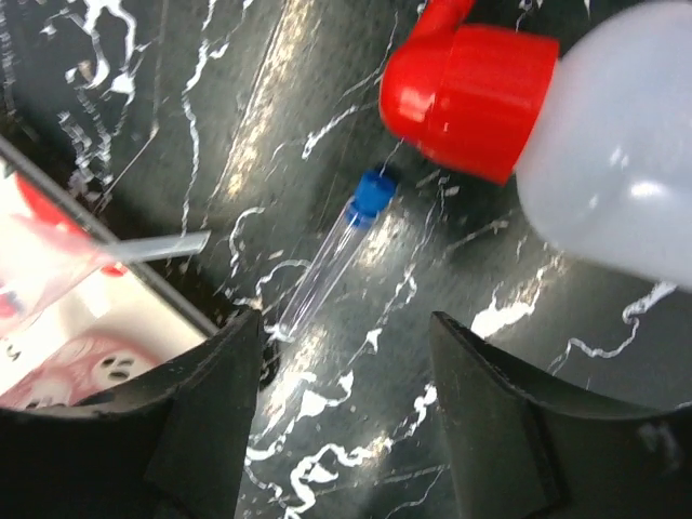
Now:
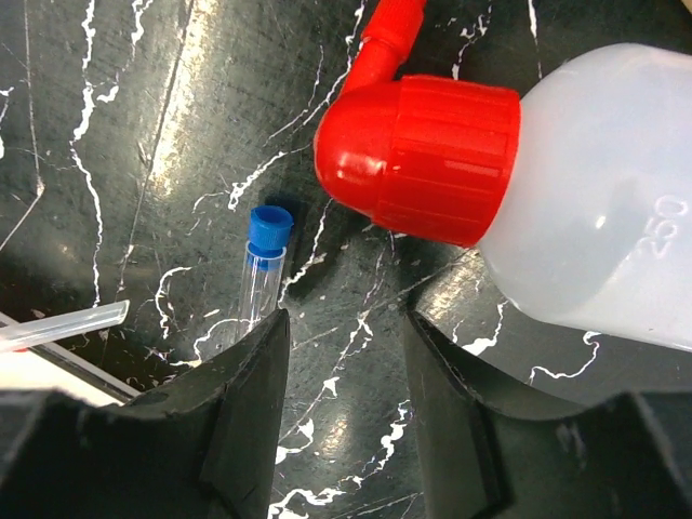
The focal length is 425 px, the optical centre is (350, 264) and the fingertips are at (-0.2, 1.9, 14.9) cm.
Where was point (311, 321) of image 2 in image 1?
[362, 270]
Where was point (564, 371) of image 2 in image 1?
[602, 347]
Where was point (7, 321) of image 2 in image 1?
[110, 237]
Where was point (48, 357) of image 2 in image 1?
[138, 276]
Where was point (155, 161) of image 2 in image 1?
[246, 111]
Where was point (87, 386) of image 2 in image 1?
[165, 306]
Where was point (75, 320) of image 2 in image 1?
[164, 245]
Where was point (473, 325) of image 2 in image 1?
[512, 289]
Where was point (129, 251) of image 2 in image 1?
[215, 191]
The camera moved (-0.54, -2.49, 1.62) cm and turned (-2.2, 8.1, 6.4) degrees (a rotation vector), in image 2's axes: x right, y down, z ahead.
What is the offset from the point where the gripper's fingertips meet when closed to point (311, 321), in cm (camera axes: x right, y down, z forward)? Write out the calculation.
Same point in image 1: (362, 270)
Lens distortion: small
With the camera's turn undone = (362, 270) rotated by (2.2, -8.1, -6.4) degrees = (302, 256)
Parallax in y = 256 - 321 = -65 px
Pixels from centre = 256 - 264 = -8 px
Depth = (focal length * move down - pixels from centre * move ahead) / parallax = (425 * (-2.49) - (-8) * 1.62) / (-65) = (-1058.25 - (-12.96)) / (-65) = -1045.29 / (-65) = 16.1 cm
Right of the camera = (x - centre x) * depth / focal length = (311 - 350) * 16.1 / 425 = -1.5 cm
Down from the camera = (y - centre y) * depth / focal length = (321 - 264) * 16.1 / 425 = 2.2 cm
From the fingertips = (right, down, depth) - fingertips = (-1.5, 2.2, 16.1) - (-0.2, 1.9, 14.9) = (-1.3, 0.3, 1.2) cm
Between the fingers? maybe
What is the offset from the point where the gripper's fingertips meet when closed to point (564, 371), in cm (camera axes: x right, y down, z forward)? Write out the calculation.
Same point in image 1: (602, 347)
Lens distortion: small
With the camera's turn undone = (602, 347) rotated by (2.2, -8.1, -6.4) degrees = (532, 302)
Parallax in y = 302 - 371 = -69 px
Pixels from centre = 302 - 264 = 38 px
Depth = (focal length * move down - pixels from centre * move ahead) / parallax = (425 * (-2.49) - 38 * 1.62) / (-69) = (-1058.25 - 61.56) / (-69) = -1119.81 / (-69) = 16.2 cm
Right of the camera = (x - centre x) * depth / focal length = (564 - 350) * 16.2 / 425 = 8.2 cm
Down from the camera = (y - centre y) * depth / focal length = (371 - 264) * 16.2 / 425 = 4.1 cm
From the fingertips = (right, down, depth) - fingertips = (8.2, 4.1, 16.2) - (-0.2, 1.9, 14.9) = (8.4, 2.2, 1.3) cm
Between the fingers? no
